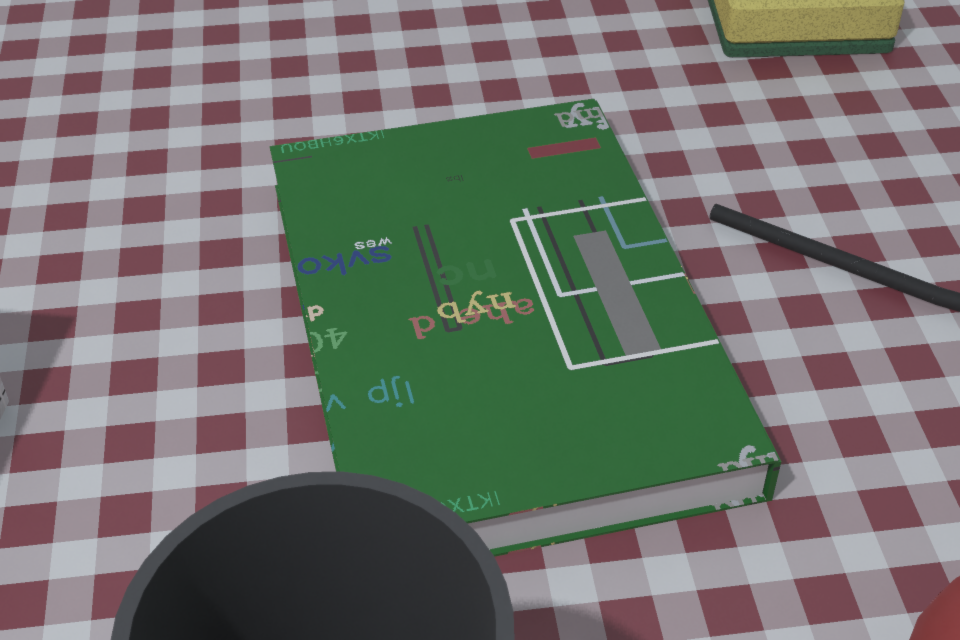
The surface at (663, 541) has a depth from the camera of 0.38 meters.
The scene depth at the book @ (513, 328) is 0.41 meters.
The distance from the camera to the surface at (502, 362) comes out to 0.40 meters.
The camera is separated from the surface at (375, 244) by 0.44 meters.
A string stretched from the book @ (513, 328) to the surface at (522, 200) would measure 0.06 meters.
The surface at (522, 200) lies at roughly 0.45 meters from the camera.
